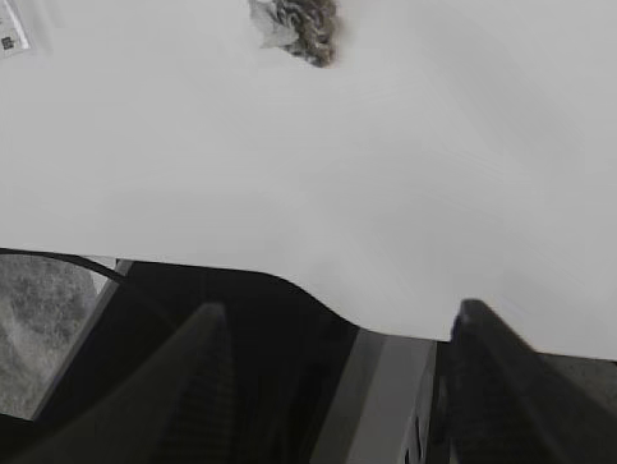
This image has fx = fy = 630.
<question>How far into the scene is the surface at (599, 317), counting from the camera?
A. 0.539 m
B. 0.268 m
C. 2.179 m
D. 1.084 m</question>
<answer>B</answer>
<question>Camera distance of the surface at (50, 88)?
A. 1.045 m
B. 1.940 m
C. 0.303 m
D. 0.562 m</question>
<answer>C</answer>
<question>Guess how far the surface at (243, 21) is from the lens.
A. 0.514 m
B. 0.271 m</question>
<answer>B</answer>
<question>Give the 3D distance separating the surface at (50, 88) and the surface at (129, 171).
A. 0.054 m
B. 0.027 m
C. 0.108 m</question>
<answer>A</answer>
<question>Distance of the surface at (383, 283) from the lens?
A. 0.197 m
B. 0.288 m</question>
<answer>B</answer>
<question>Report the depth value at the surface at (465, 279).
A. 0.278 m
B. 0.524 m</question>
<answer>A</answer>
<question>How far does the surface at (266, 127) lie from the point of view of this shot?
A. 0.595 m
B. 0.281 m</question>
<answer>B</answer>
